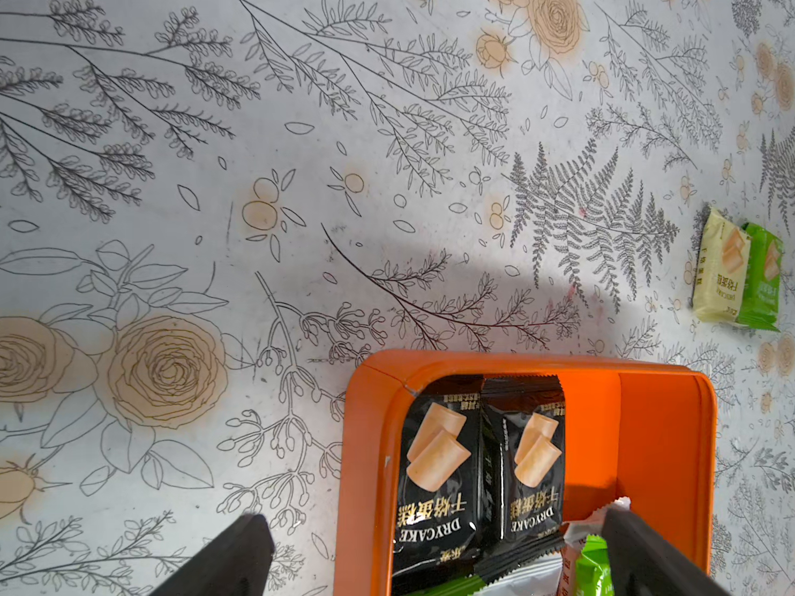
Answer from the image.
my fingertips and the pale yellow packet near (725, 239): how far apart (mm)? Tell me briefly.
roughly 307 millimetres
Which way must you shift to be aligned with the orange plastic storage box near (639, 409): left or right? Tell me briefly.
Easy: right.
how far from the green packet near (760, 304) are the gripper tips right now
Report lengths in mm. Answer in a sentence.
I'd put it at 345 millimetres.
How far does the orange plastic storage box lie from the point of view of this shot (mm)? Tell me briefly.
About 231 millimetres from the camera.
